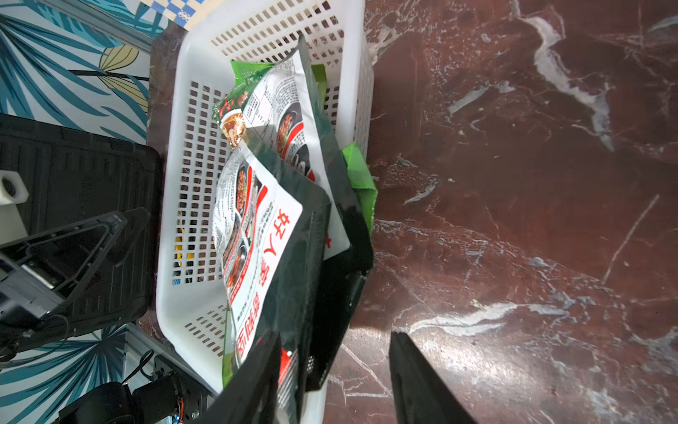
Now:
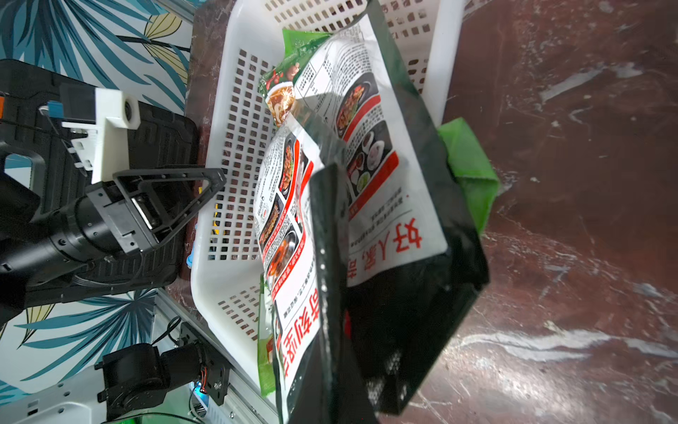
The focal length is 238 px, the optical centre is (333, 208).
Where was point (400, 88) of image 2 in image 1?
[318, 117]
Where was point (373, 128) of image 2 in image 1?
[298, 151]
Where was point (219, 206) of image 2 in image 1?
[181, 230]
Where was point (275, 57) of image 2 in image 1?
[227, 86]
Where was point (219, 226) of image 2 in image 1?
[182, 250]
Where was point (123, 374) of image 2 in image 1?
[88, 417]
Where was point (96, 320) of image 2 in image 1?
[60, 367]
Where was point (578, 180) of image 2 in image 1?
[482, 178]
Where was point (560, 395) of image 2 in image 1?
[488, 362]
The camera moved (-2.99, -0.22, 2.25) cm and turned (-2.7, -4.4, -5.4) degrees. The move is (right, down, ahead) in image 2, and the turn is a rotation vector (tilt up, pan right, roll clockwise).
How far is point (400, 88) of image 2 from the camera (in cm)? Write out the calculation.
Match in image 1: (318, 117)
Lens distortion: small, but non-square pixels can throw off triangulation
Depth ~ 13.1 cm
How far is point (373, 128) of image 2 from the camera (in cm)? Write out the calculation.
Match in image 1: (298, 151)
Lens distortion: small
Without the rotation = (298, 151) rotated by (2.7, 4.4, 5.4) degrees = (322, 137)
Parallax in x = 322 - 373 = -51 px
Pixels from centre = 322 - 333 = -11 px
Depth = (focal length * move right - pixels from centre * move ahead) / parallax = (238 * (-2.99) - (-11) * 2.25) / (-51) = (-711.62 - (-24.75)) / (-51) = -686.87 / (-51) = 13.5 cm
